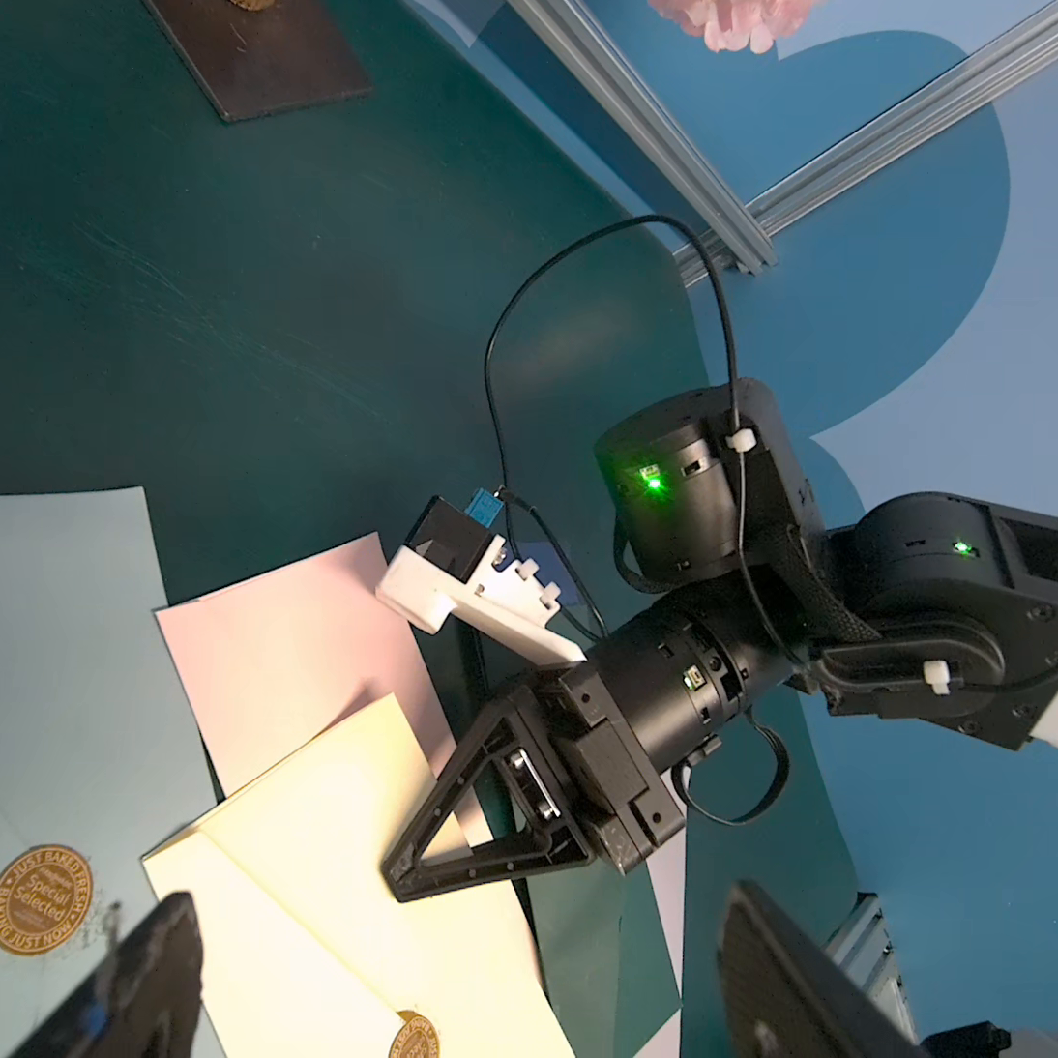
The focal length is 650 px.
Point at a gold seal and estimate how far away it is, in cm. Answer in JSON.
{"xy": [41, 891], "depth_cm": 17.8}
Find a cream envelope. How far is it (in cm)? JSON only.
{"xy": [305, 830], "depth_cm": 23.9}
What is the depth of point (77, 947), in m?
0.18
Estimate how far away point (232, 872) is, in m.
0.22
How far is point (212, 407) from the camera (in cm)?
25.8
